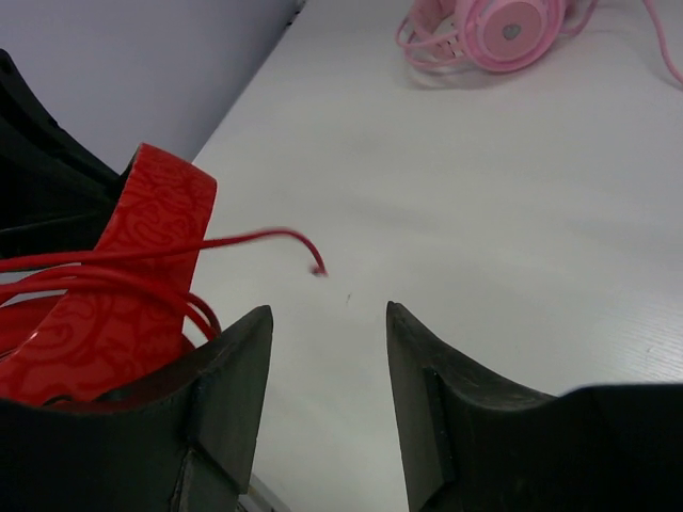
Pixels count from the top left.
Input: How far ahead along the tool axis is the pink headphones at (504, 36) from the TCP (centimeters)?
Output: 35.4
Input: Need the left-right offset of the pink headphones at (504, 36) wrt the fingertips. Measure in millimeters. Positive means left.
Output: -167
